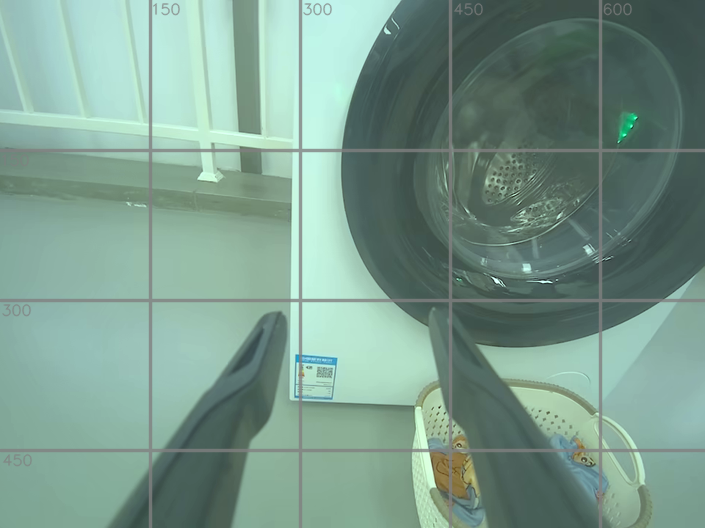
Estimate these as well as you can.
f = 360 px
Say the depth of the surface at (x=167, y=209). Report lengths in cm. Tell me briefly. About 122.8 cm.
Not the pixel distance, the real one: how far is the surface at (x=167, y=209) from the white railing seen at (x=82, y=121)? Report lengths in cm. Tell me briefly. roughly 35.7 cm
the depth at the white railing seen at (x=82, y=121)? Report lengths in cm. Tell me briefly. Roughly 112.8 cm.
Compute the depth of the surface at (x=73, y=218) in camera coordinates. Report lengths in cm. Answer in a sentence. I'd say 111.7 cm.
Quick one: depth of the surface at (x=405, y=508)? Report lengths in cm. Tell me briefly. Looks like 52.2 cm.
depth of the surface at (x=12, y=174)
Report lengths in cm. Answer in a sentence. The camera is 114.5 cm from the surface at (x=12, y=174).
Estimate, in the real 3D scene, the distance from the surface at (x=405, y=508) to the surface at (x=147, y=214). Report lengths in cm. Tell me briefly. Around 111.5 cm.
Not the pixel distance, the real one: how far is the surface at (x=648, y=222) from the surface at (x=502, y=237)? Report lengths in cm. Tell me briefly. Somewhere around 17.7 cm.
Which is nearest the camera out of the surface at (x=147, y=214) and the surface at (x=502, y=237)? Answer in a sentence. The surface at (x=502, y=237) is nearer.
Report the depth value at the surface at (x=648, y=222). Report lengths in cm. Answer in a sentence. It's about 43.8 cm away.
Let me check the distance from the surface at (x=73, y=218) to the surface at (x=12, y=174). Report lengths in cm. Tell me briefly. About 26.8 cm.
